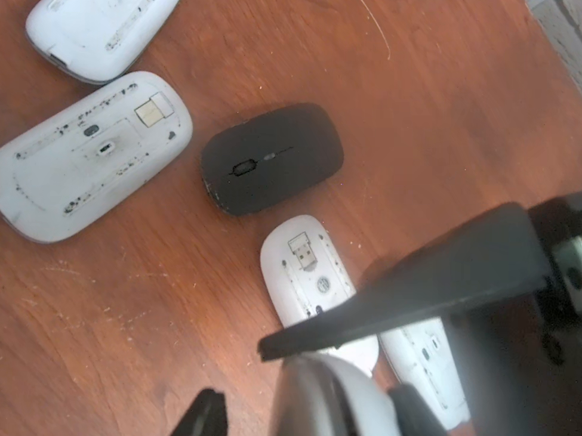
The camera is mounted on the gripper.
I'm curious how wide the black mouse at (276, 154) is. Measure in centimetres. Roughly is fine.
I'd estimate 6 centimetres.
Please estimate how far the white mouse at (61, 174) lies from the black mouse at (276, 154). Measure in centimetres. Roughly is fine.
~13 centimetres
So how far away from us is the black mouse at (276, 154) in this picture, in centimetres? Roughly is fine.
Somewhere near 29 centimetres.
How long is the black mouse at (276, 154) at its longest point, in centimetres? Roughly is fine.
My estimate is 11 centimetres.
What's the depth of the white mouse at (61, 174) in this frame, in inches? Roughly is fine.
Maybe 9 inches.
